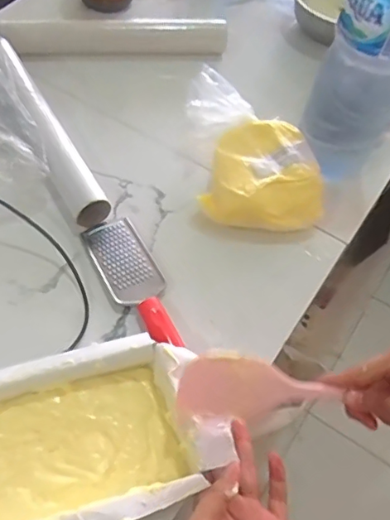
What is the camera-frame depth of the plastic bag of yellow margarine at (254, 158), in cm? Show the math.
Edge pixels: (219, 73), (220, 224)
Actual size across the line of sight ≈ 16.6 cm
Size in pixels = sqrt((220 - 219)^2 + (224 - 73)^2) = 151 px
Focal length ≈ 530 px
Distance = focal length * actual size / size in pixels = 530 * 16.6 / 151 = 58.3 cm
